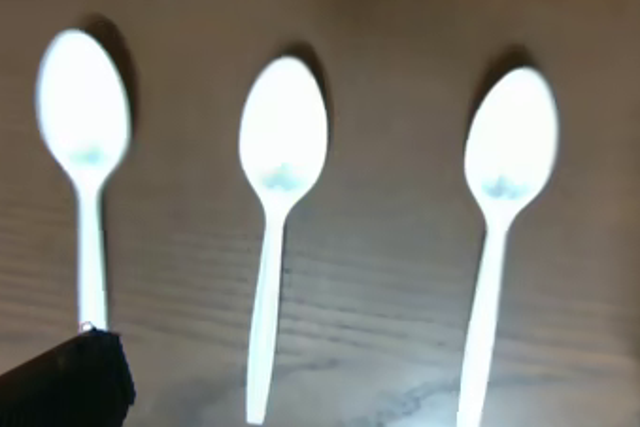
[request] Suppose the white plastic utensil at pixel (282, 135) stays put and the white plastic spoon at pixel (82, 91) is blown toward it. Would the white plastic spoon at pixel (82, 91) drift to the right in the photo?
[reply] yes
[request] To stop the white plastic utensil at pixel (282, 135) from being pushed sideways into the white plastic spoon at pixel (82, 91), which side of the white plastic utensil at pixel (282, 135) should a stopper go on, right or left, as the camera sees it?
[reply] left
